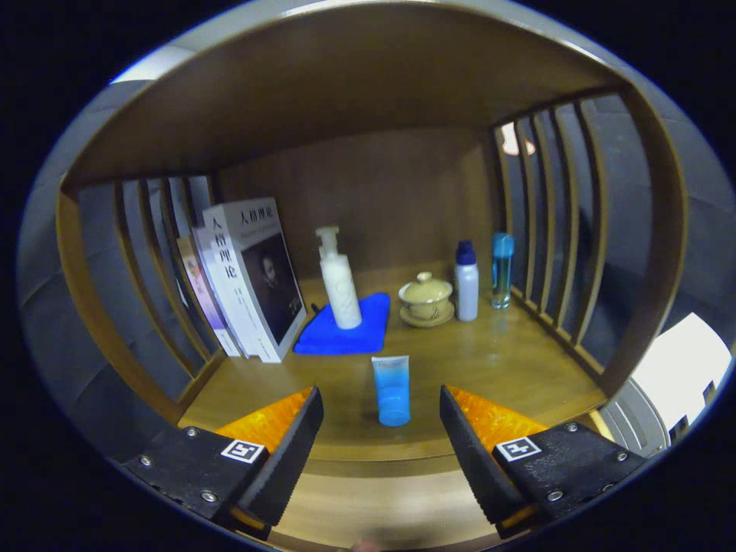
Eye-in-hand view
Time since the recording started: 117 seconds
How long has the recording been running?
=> The recording has been running for 117 seconds.
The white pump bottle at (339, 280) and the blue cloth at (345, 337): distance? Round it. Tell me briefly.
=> They're about 10cm apart.
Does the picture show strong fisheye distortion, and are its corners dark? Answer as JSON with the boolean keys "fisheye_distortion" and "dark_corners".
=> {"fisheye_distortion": true, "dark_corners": true}
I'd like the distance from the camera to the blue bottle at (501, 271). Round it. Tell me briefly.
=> Somewhere near 36cm.
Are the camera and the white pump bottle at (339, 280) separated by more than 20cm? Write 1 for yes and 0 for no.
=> 1
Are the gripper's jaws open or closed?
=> Open
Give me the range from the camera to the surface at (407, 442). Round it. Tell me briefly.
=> 18cm, roughly.
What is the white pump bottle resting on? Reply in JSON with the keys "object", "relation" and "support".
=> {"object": "white pump bottle", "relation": "on", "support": "blue cloth"}
